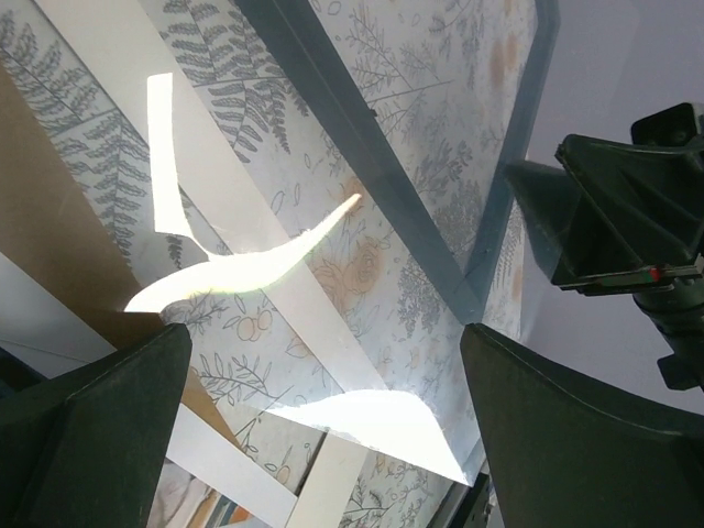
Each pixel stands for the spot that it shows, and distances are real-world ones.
The estimated distance from the point at 491,206 to the point at 23,180 is 37 cm.
Between the point at 23,180 and the point at 376,197, the greater distance from the camera belongs to the point at 376,197.
Weighing the point at 209,380 against the point at 491,206 for camera distance, the nearer is the point at 209,380.
The depth gap between the point at 284,75 and the farther point at 396,409 is 12 cm.
The estimated depth of the point at 488,272 from the camera is 43 cm.
